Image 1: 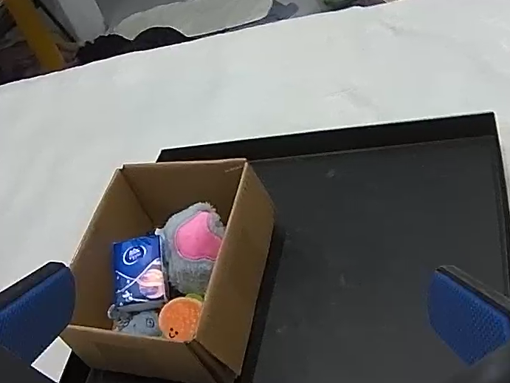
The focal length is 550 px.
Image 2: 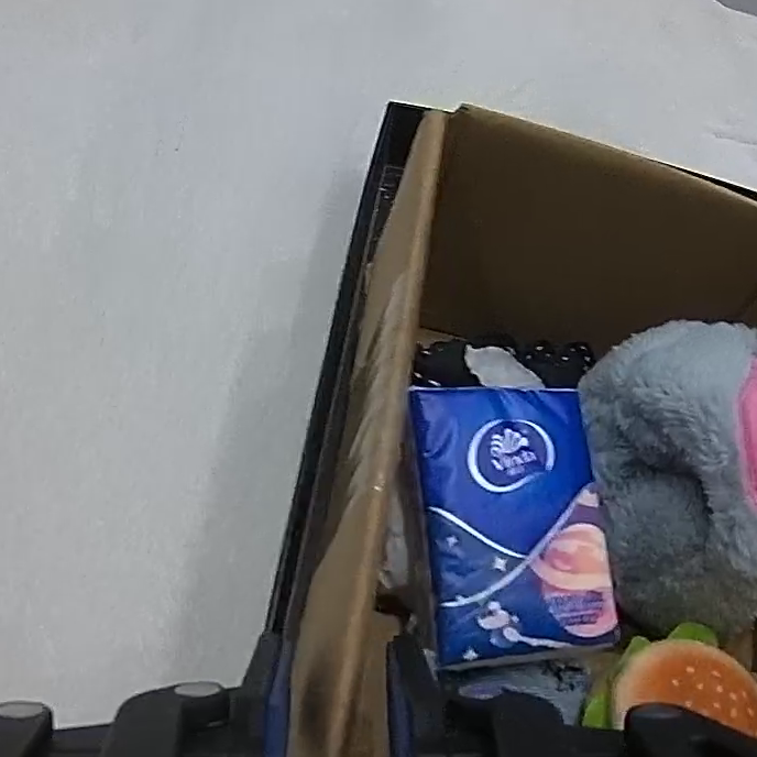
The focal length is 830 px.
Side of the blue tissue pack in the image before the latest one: left.
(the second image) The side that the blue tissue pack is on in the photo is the right.
